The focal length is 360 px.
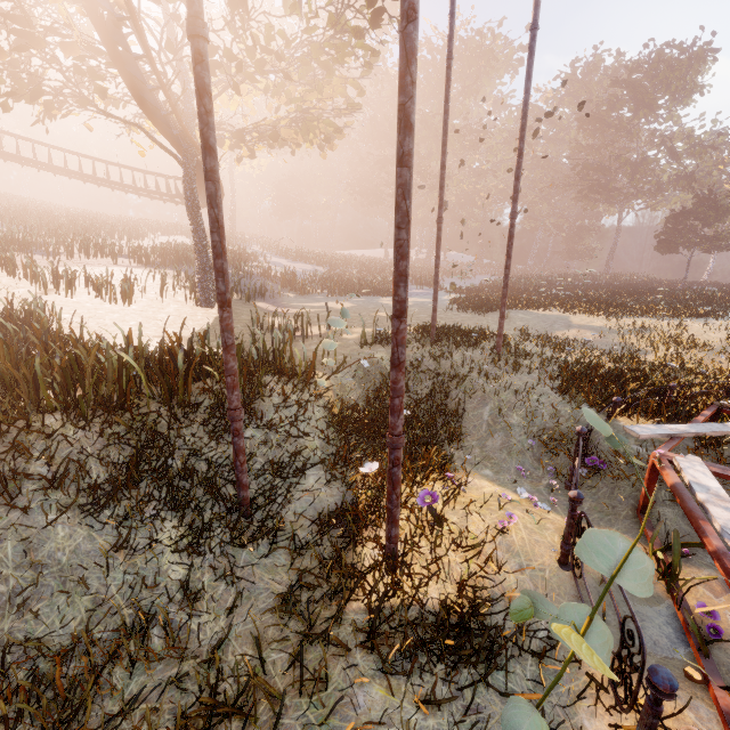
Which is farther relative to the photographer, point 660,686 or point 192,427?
point 192,427

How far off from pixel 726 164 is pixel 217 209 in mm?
69888

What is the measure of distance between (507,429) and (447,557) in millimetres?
3554

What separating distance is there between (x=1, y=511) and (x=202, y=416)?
8.40 feet

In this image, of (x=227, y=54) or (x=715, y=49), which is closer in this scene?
(x=227, y=54)

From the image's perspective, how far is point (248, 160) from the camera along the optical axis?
50.3m

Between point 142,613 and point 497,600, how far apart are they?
3.75m

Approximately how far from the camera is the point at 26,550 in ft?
12.8

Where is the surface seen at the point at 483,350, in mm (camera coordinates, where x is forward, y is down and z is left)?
(10906, -426, -3527)

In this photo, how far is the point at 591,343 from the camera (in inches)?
577

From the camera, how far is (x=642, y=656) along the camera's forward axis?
2.61 meters

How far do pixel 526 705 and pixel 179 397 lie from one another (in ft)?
19.0

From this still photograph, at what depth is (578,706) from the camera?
3289 mm

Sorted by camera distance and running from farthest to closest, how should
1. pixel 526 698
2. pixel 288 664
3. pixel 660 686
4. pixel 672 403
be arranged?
pixel 672 403 → pixel 288 664 → pixel 526 698 → pixel 660 686

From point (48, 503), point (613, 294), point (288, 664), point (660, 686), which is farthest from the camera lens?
point (613, 294)

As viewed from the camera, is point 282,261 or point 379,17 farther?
point 282,261

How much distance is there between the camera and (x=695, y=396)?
8.36 m

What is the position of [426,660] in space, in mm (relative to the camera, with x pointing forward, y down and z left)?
(3230, 2620, -540)

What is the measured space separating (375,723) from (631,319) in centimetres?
1993

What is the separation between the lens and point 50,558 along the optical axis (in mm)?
3957

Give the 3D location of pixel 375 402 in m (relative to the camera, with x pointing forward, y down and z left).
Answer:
(9.44, 0.96, -0.28)

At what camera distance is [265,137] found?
18.7m

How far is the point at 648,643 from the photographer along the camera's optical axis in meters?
3.86
